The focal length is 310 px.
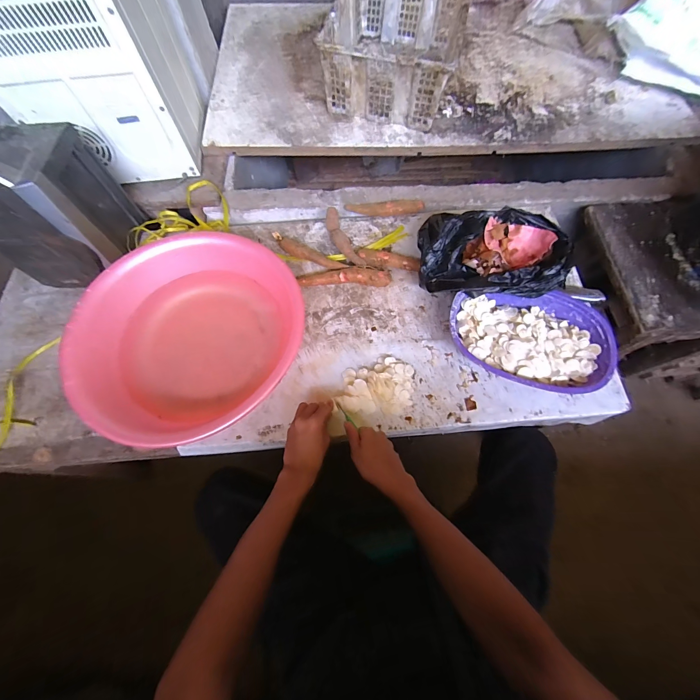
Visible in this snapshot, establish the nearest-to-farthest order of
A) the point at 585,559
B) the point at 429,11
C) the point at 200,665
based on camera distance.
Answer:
the point at 200,665 → the point at 429,11 → the point at 585,559

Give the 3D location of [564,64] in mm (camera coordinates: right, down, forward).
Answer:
(693, -923, 999)

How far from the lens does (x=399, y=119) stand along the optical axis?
867 mm

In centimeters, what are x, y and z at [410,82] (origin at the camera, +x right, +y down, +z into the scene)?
(15.1, -66.6, 76.8)

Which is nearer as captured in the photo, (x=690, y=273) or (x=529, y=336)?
(x=529, y=336)

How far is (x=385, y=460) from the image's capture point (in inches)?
19.26

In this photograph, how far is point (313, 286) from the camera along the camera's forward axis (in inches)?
27.93

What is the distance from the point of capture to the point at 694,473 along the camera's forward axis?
1174mm

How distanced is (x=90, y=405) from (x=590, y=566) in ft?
5.27

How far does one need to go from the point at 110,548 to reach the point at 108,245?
0.96 metres

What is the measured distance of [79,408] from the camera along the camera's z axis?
0.51 meters

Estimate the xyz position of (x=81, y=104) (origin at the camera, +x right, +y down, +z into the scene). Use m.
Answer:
(-0.557, -0.511, 0.642)

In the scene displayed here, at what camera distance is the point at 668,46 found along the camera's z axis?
84.1cm

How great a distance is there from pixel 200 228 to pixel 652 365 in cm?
141.4

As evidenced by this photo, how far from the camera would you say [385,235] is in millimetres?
782

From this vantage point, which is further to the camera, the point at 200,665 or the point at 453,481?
the point at 453,481

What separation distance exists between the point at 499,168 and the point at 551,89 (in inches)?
30.28

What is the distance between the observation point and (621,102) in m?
0.93

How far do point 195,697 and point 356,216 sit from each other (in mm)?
855

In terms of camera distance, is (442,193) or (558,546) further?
(558,546)

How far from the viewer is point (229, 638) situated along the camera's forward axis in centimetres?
29.4

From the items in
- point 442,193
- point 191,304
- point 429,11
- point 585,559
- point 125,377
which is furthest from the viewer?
point 585,559

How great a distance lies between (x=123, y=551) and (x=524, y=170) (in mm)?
2334
